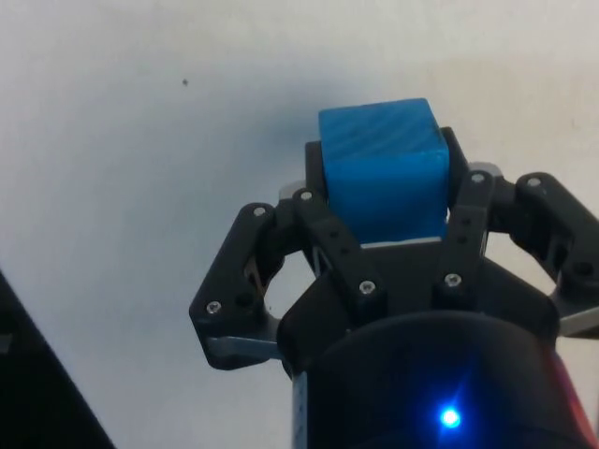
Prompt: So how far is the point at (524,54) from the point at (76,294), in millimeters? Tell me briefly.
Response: Best guess: 339 millimeters.

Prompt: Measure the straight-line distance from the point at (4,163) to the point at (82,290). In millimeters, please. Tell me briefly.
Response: 110 millimeters or so.

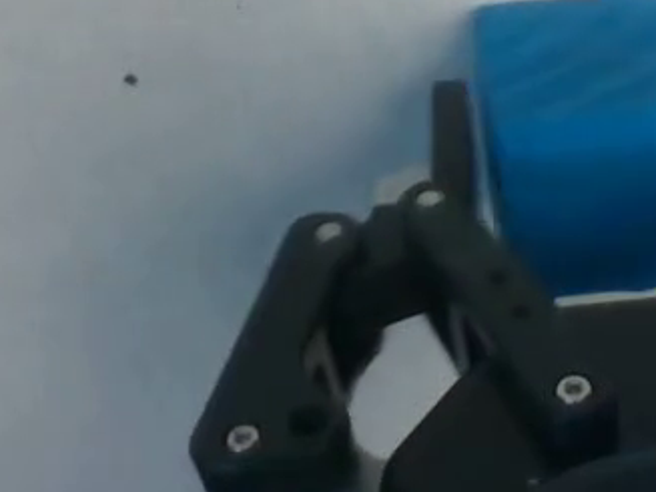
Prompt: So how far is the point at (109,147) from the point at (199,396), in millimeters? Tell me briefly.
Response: Best guess: 78 millimeters.

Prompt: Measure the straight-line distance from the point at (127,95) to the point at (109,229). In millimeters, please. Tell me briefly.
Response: 37 millimeters or so.

